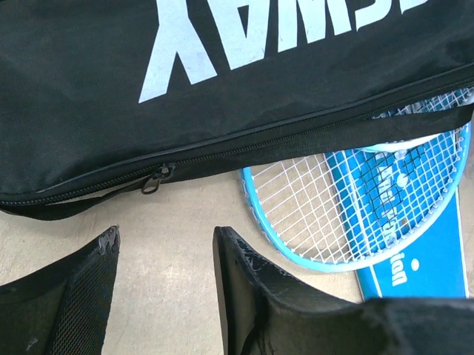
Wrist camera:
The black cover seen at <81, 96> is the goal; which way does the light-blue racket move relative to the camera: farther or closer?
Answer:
closer
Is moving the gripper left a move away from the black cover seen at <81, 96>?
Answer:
no
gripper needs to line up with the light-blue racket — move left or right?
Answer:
right
